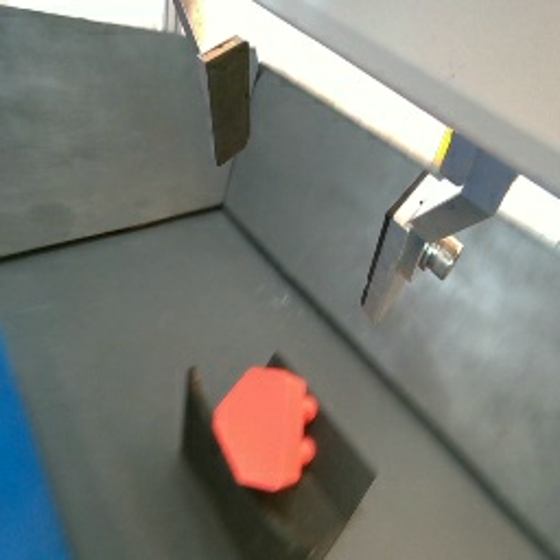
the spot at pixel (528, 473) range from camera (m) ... 0.325
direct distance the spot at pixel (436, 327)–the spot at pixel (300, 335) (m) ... 0.155
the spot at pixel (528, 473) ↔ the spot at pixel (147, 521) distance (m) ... 0.344
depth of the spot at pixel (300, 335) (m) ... 0.414
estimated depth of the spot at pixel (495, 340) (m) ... 0.365
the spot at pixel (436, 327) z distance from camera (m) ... 0.388
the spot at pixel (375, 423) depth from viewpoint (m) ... 0.355
